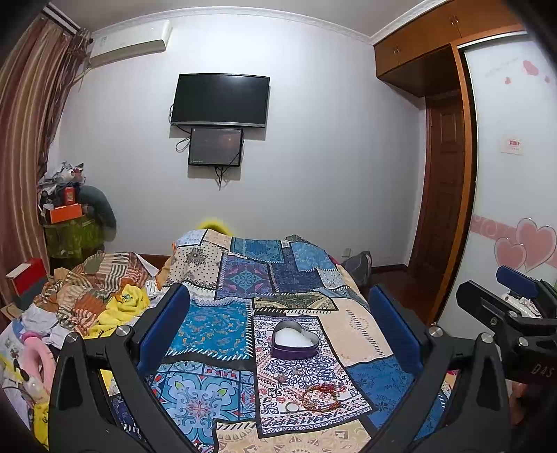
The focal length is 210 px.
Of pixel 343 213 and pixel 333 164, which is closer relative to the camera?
pixel 333 164

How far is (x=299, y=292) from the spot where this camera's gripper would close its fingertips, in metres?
0.639

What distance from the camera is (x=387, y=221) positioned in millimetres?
1971

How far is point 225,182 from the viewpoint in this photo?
1.578 m

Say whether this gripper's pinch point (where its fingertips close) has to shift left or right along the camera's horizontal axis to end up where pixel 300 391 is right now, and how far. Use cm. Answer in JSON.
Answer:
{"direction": "right", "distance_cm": 3.6}

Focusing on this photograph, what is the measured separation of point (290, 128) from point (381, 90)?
1.079 metres

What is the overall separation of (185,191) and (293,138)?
0.937 meters

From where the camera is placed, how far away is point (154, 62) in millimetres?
1178

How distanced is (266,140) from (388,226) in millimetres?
1452

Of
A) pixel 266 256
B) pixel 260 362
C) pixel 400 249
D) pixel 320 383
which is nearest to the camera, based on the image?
pixel 320 383

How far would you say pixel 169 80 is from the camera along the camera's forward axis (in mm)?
1266

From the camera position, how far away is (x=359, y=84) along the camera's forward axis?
1.571 meters

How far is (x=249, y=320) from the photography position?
1.545 ft

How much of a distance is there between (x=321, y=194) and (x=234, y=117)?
0.932m

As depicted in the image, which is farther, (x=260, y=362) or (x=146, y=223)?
(x=146, y=223)

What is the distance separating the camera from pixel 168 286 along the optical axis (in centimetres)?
66.7

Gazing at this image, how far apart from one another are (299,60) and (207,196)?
138.6 centimetres

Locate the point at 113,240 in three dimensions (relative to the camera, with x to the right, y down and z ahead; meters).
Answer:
(-1.459, 0.143, 1.466)

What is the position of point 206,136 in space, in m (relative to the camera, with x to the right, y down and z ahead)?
(-0.524, -0.638, 1.394)

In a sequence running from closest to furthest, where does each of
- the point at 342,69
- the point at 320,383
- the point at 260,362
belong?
the point at 320,383 → the point at 260,362 → the point at 342,69

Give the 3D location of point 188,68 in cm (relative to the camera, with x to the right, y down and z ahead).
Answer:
(-72.7, -125.8, 127.1)

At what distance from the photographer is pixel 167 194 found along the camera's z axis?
59.05 inches

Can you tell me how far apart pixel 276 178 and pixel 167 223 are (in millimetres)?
950

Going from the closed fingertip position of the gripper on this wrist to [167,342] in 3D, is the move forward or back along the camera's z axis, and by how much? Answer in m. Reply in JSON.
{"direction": "back", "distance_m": 0.050}

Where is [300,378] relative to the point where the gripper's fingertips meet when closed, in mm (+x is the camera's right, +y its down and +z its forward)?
(38, 238, 177)

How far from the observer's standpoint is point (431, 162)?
67.78 inches
